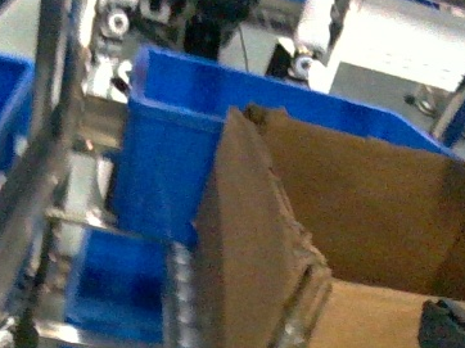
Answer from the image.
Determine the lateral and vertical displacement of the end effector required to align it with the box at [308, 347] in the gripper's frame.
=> right 56 millimetres and down 137 millimetres
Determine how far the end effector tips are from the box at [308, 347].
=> 192 millimetres
